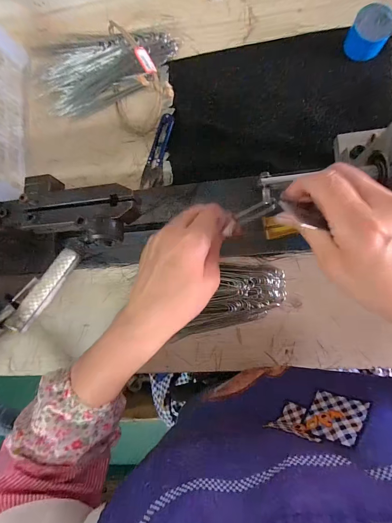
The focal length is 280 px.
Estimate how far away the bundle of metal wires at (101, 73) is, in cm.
42.3
